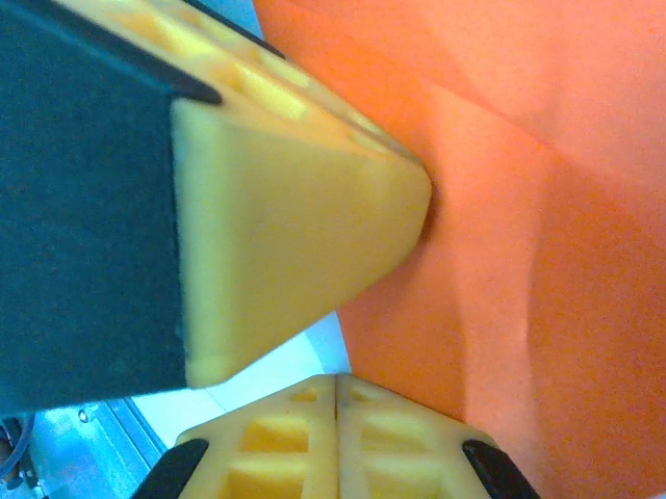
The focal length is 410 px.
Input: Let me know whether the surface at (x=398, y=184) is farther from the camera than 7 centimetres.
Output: No
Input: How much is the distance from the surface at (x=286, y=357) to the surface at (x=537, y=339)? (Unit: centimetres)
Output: 6 centimetres
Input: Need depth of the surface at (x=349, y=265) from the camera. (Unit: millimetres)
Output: 56 millimetres
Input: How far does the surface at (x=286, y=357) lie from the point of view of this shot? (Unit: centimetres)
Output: 11 centimetres
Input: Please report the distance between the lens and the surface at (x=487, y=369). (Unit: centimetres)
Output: 7 centimetres
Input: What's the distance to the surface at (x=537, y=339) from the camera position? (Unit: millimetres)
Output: 61 millimetres
